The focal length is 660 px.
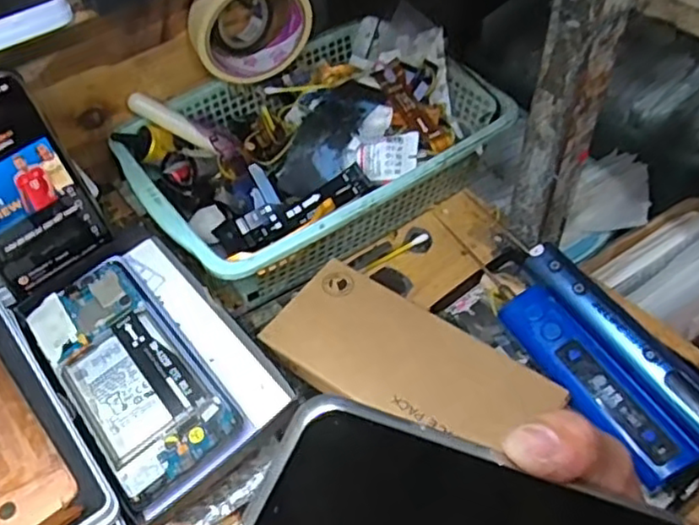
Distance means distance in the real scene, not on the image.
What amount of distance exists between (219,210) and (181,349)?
14.4 centimetres

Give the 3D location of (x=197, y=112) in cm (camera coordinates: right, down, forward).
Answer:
(-12.4, -12.2, 53.2)

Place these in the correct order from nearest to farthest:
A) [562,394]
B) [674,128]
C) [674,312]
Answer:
1. [562,394]
2. [674,312]
3. [674,128]

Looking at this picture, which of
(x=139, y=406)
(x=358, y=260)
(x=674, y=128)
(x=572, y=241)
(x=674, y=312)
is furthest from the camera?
(x=674, y=128)

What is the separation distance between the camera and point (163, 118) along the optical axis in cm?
50.1

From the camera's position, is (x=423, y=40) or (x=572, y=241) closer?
(x=423, y=40)

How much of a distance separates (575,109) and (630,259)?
26.2cm

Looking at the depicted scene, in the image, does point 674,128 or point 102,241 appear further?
point 674,128

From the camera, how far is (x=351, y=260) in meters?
0.500

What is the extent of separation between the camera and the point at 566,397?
39.8cm

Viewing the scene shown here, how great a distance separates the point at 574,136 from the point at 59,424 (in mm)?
339

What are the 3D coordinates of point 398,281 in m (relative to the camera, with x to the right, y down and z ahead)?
(0.036, 0.014, 0.497)

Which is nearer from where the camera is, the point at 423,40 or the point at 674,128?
the point at 423,40

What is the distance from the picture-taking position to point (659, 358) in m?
0.399

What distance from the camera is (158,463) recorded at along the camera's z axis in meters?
0.344

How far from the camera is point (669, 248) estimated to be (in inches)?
24.55

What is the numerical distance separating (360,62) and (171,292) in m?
0.279

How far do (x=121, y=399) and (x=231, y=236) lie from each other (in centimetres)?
17.0

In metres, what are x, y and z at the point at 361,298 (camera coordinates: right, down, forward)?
(0.008, 0.024, 0.432)

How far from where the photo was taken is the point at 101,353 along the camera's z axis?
38.1 centimetres

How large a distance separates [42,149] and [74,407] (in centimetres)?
15.5

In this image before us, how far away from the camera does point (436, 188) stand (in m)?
0.518

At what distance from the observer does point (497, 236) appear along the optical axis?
1.690 feet
